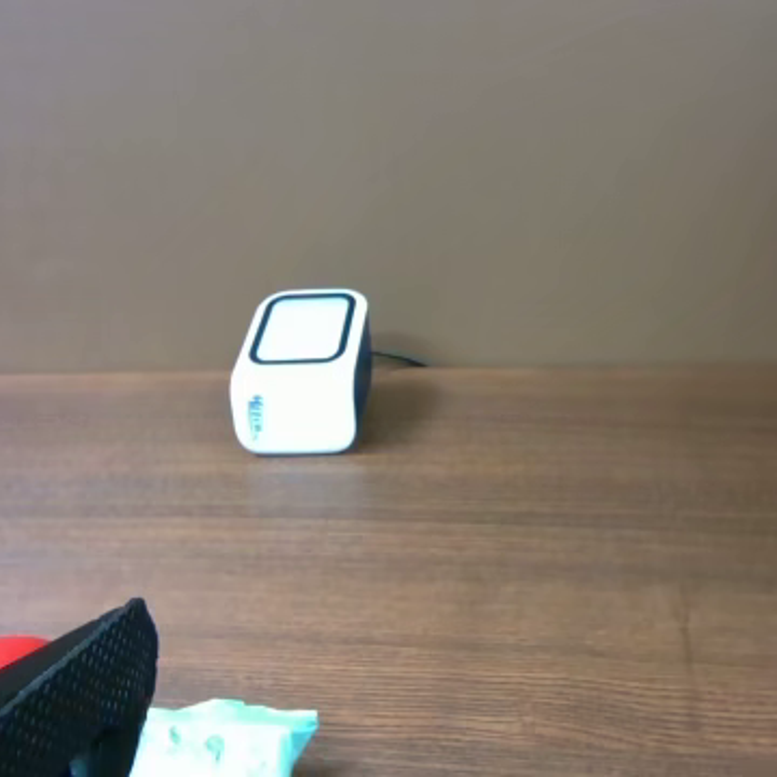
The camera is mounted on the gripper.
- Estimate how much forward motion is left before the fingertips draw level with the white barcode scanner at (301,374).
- 379mm
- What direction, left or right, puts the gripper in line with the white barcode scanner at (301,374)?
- left
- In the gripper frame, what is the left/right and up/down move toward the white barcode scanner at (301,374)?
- 139mm left, 126mm down
